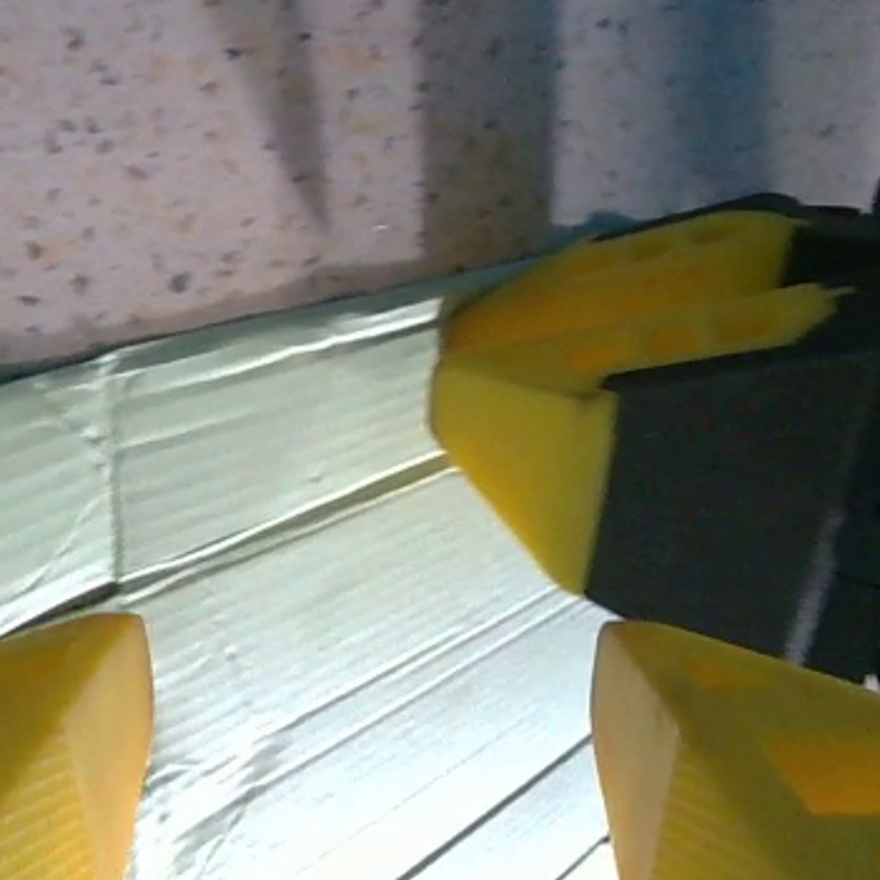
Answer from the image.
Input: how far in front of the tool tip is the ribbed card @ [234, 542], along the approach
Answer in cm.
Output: roughly 5.9 cm
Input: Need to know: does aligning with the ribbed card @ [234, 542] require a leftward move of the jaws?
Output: yep
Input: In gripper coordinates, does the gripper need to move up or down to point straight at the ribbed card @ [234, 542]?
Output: down
